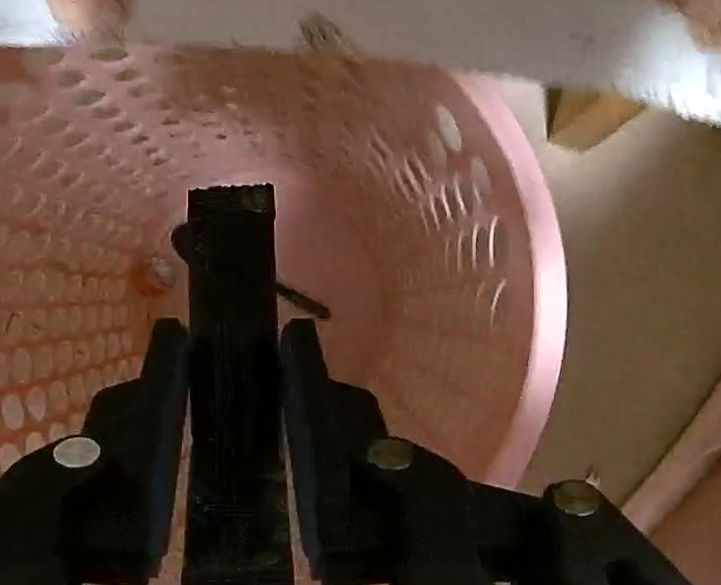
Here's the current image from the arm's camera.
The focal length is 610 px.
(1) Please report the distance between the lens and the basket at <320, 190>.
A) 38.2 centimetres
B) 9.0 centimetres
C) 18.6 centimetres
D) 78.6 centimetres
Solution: A) 38.2 centimetres
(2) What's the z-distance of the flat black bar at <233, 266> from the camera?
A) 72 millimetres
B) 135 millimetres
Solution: B) 135 millimetres
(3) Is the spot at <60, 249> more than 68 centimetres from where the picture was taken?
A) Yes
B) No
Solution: B) No
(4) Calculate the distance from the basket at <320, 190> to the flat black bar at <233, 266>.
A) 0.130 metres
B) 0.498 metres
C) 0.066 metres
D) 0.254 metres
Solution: D) 0.254 metres
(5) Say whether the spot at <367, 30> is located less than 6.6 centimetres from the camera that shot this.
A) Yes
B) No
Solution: B) No
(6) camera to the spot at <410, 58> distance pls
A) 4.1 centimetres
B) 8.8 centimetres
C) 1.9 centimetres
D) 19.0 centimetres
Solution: B) 8.8 centimetres
